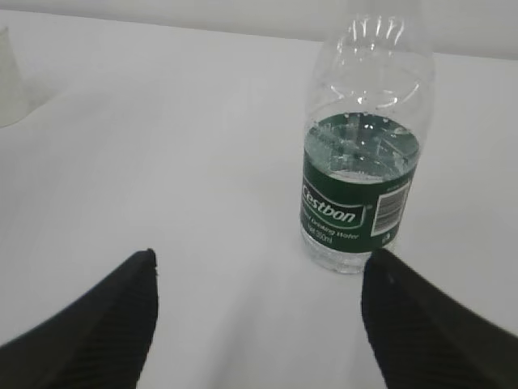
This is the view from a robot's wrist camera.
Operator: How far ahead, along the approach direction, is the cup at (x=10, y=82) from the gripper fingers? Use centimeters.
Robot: Around 29.0 centimeters
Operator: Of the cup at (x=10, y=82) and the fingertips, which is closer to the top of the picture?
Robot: The cup at (x=10, y=82)
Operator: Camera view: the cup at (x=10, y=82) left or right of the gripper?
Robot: Left
